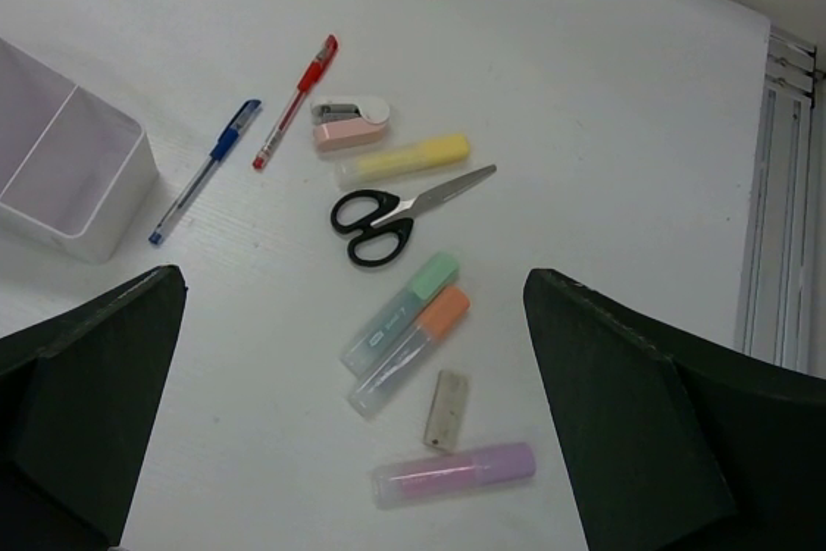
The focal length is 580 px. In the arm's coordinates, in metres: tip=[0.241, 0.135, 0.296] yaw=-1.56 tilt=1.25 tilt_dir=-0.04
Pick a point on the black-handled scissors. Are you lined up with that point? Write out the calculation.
Black-handled scissors: pixel (393, 219)
Where the gripper would land, going straight down: (294, 381)
Gap right in the image ≈ 0.075 m
Gap up in the image ≈ 0.126 m
Image right, in the arm's axes = (cos(yaw), sin(yaw)) = (cos(-1.56), sin(-1.56)) = (0.011, -1.000)
Image up, in the arm's axes = (-sin(yaw), cos(yaw)) = (1.000, 0.011)
Move = gap right × image right + gap up × image up = 0.075 × (0.011, -1.000) + 0.126 × (1.000, 0.011) = (0.127, -0.074) m
New position = tip + move = (0.241, 0.135) + (0.127, -0.074) = (0.368, 0.061) m
Length of the move = √(0.127² + (-0.074)²) = 0.147 m
Lined up (within 0.02 m)? 0.147 ≥ 0.02, so no
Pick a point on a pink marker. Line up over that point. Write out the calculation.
Pink marker: pixel (400, 484)
Where the gripper would land, going straight down: (294, 381)
Gap right in the image ≈ 0.076 m
Gap up in the image ≈ -0.069 m
Image right, in the arm's axes = (cos(yaw), sin(yaw)) = (cos(-1.56), sin(-1.56)) = (0.011, -1.000)
Image up, in the arm's axes = (-sin(yaw), cos(yaw)) = (1.000, 0.011)
Move = gap right × image right + gap up × image up = 0.076 × (0.011, -1.000) + (-0.069) × (1.000, 0.011) = (-0.068, -0.077) m
New position = tip + move = (0.241, 0.135) + (-0.068, -0.077) = (0.173, 0.058) m
Length of the move = √((-0.068)² + (-0.077)²) = 0.103 m
Lined up before the move (within 0.02 m)? 0.103 ≥ 0.02, so no
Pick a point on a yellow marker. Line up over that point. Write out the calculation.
Yellow marker: pixel (451, 149)
Where the gripper would land, going straight down: (294, 381)
Gap right in the image ≈ 0.125 m
Gap up in the image ≈ 0.189 m
Image right, in the arm's axes = (cos(yaw), sin(yaw)) = (cos(-1.56), sin(-1.56)) = (0.011, -1.000)
Image up, in the arm's axes = (-sin(yaw), cos(yaw)) = (1.000, 0.011)
Move = gap right × image right + gap up × image up = 0.125 × (0.011, -1.000) + 0.189 × (1.000, 0.011) = (0.190, -0.123) m
New position = tip + move = (0.241, 0.135) + (0.190, -0.123) = (0.431, 0.012) m
Length of the move = √(0.190² + (-0.123)²) = 0.226 m
Lined up before the move (within 0.02 m)? 0.226 ≥ 0.02, so no
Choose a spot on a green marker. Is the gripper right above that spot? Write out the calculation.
Green marker: pixel (441, 271)
Where the gripper would land, going straight down: (294, 381)
Gap right in the image ≈ 0.111 m
Gap up in the image ≈ 0.082 m
Image right, in the arm's axes = (cos(yaw), sin(yaw)) = (cos(-1.56), sin(-1.56)) = (0.011, -1.000)
Image up, in the arm's axes = (-sin(yaw), cos(yaw)) = (1.000, 0.011)
Move = gap right × image right + gap up × image up = 0.111 × (0.011, -1.000) + 0.082 × (1.000, 0.011) = (0.083, -0.110) m
New position = tip + move = (0.241, 0.135) + (0.083, -0.110) = (0.324, 0.025) m
Length of the move = √(0.083² + (-0.110)²) = 0.138 m
Lined up (within 0.02 m)? 0.138 ≥ 0.02, so no
